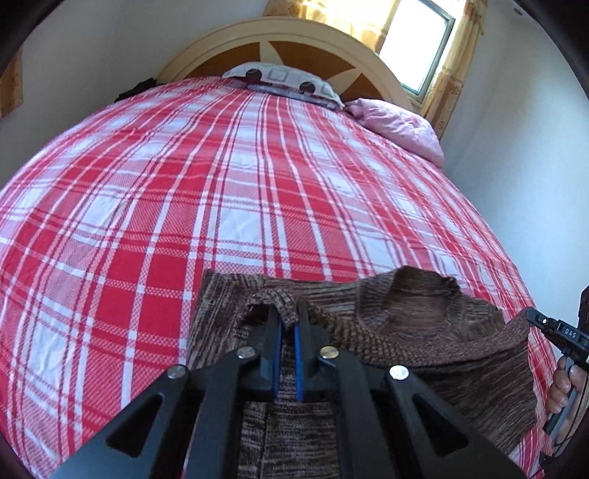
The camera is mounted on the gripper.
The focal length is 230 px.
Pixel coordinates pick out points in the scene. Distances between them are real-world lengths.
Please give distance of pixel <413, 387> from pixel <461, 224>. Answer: 63.6 centimetres
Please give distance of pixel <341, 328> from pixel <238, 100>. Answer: 81.3 centimetres
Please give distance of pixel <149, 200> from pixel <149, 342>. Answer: 15.3 centimetres
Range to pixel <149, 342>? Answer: 12.2 centimetres
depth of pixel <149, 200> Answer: 20.7 centimetres
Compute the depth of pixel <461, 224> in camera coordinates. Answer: 49.4 centimetres
